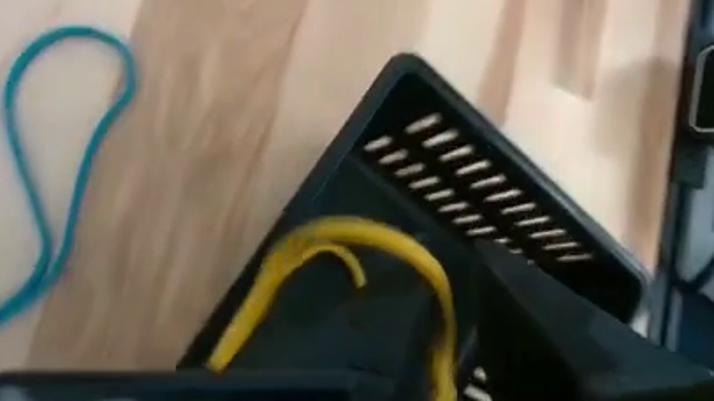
How far do the arm's fingertips sit from the small black slotted plastic bin seen at column 419, row 169? 7 centimetres.
